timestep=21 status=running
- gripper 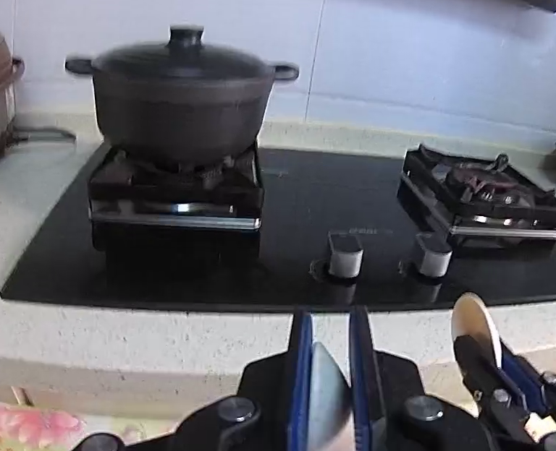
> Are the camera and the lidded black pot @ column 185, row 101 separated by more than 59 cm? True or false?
False
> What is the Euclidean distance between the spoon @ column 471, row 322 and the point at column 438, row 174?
47.0 cm
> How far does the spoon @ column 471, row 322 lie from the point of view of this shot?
21.2 cm
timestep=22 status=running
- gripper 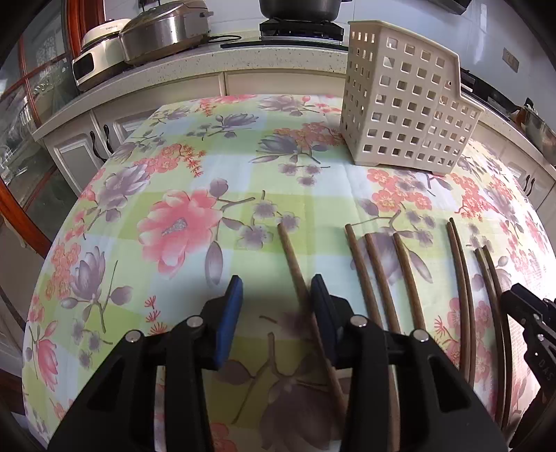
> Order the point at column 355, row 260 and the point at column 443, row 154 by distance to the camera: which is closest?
The point at column 355, row 260
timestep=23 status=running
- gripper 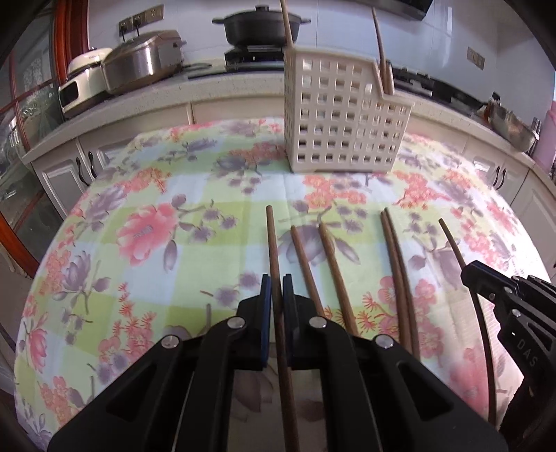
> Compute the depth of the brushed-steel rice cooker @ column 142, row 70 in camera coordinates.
42.5 cm
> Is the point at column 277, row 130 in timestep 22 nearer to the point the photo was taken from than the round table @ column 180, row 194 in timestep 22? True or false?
False
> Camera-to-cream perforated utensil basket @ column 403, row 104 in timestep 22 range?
14.2 cm
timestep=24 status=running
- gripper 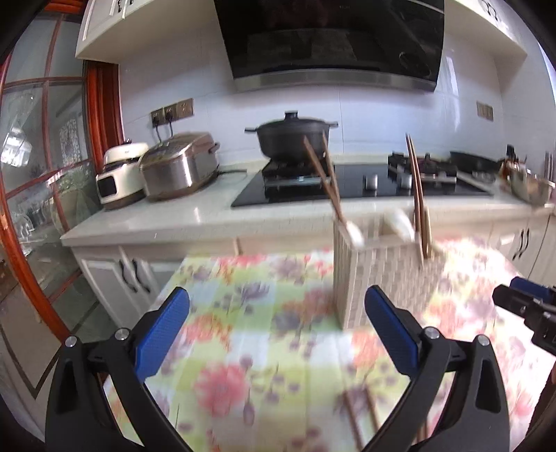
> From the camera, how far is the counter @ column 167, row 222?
47.6 cm
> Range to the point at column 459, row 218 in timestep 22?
16.4 cm
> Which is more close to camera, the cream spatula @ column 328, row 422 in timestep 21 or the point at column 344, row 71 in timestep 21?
The cream spatula @ column 328, row 422 in timestep 21
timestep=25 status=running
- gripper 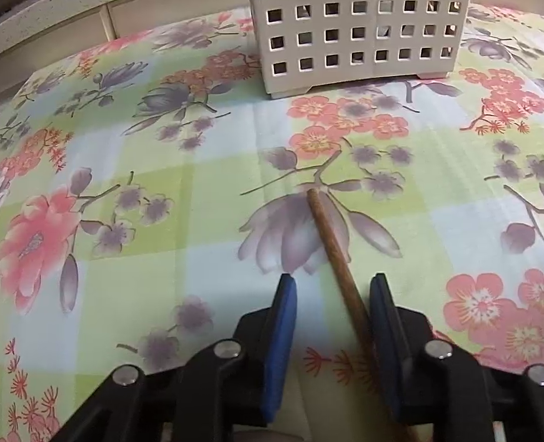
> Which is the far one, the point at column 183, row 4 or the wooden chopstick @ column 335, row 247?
The point at column 183, row 4
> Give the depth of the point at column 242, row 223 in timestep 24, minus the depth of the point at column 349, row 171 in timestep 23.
16.4 cm
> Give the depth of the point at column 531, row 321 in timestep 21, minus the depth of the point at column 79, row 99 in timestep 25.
13.9 cm
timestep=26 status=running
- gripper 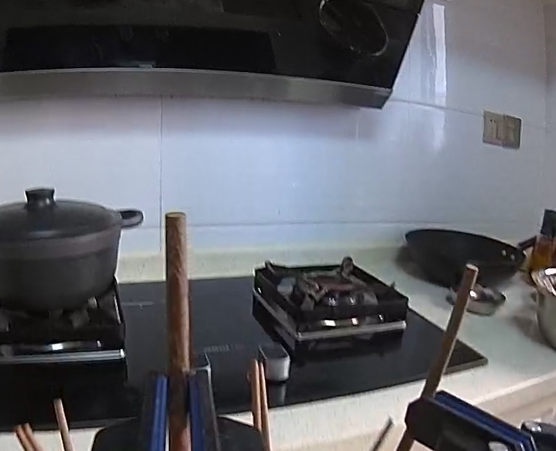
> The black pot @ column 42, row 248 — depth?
52.8 cm
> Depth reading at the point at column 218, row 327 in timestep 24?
30.1 cm
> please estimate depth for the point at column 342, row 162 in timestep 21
76.5 cm
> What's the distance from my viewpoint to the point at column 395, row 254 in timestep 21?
51.1 cm
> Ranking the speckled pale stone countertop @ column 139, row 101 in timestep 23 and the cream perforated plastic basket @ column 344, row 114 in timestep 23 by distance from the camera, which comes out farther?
The speckled pale stone countertop
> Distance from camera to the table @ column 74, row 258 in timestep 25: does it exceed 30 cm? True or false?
False
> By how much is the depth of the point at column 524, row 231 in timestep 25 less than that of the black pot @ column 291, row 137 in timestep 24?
41.9 cm
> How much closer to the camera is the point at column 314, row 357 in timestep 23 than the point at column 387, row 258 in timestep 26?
112.0 cm
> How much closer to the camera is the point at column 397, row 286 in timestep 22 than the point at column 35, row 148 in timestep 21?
57.4 cm
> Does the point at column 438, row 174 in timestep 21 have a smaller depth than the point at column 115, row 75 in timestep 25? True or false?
False
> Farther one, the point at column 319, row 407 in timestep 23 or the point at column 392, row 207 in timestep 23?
The point at column 392, row 207 in timestep 23
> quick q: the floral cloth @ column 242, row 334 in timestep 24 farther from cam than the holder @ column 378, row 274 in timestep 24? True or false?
True
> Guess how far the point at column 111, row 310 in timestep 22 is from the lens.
11.5 cm
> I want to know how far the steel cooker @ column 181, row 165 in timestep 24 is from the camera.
61.8 cm
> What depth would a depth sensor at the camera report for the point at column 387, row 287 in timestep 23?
15.0 cm
